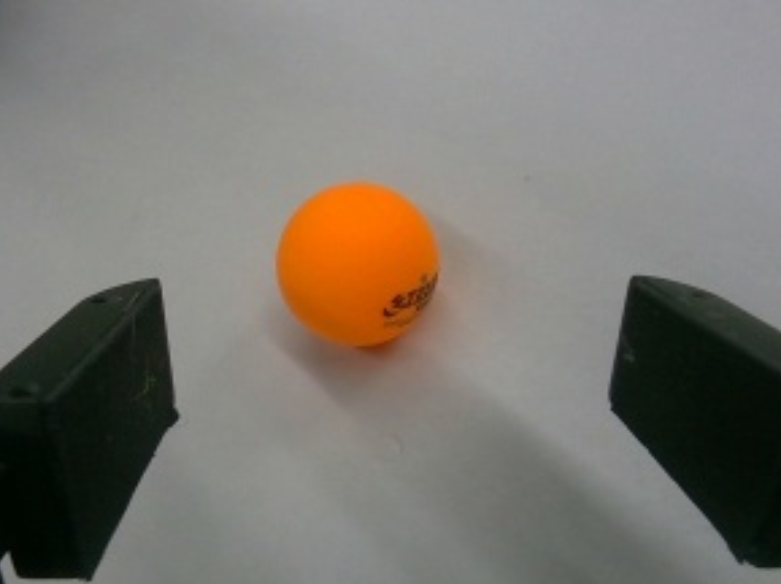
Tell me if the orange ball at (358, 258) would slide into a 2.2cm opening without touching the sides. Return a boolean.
False
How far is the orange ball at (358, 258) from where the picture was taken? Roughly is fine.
Roughly 0.13m.
